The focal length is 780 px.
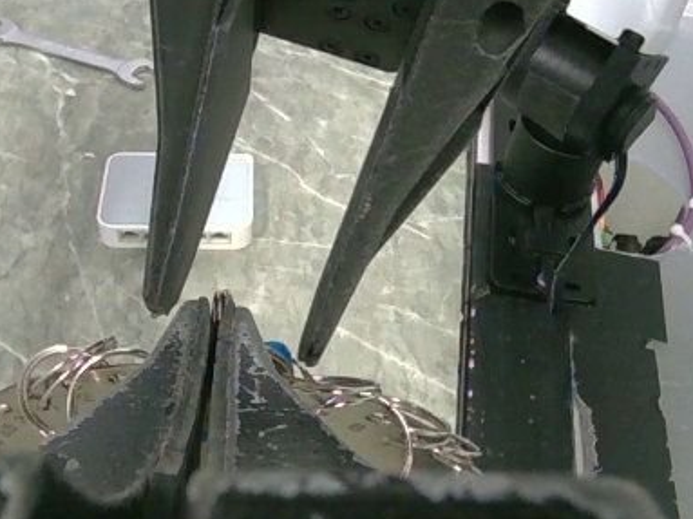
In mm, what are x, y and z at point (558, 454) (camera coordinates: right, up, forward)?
(117, -110, 463)

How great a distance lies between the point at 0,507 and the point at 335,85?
0.627 metres

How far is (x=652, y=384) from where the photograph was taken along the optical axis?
49.7 cm

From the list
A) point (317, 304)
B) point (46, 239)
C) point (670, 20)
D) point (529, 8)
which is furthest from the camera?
point (46, 239)

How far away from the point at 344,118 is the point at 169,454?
55.7cm

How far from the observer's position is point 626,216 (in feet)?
1.913

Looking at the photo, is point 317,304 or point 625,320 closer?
point 317,304

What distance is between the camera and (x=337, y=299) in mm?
164

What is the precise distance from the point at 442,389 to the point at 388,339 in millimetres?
45

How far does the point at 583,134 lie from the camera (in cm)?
47.3

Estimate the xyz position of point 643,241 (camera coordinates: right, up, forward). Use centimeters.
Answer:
(20.2, 1.3, 56.7)

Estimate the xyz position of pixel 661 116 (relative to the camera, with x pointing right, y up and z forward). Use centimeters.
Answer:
(25.0, 11.6, 65.6)

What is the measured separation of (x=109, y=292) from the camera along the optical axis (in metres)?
0.495

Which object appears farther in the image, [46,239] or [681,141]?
[681,141]

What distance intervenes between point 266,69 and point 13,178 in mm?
226

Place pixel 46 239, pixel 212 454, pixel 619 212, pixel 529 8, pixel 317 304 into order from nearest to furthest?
pixel 212 454 → pixel 529 8 → pixel 317 304 → pixel 46 239 → pixel 619 212

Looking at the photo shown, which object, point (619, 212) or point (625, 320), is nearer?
point (625, 320)

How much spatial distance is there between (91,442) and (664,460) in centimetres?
44.7

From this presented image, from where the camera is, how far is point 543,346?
0.506m

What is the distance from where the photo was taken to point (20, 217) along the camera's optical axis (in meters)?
0.523

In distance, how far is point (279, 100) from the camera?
623mm

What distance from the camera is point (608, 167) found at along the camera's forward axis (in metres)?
0.605

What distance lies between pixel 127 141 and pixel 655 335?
38.9cm
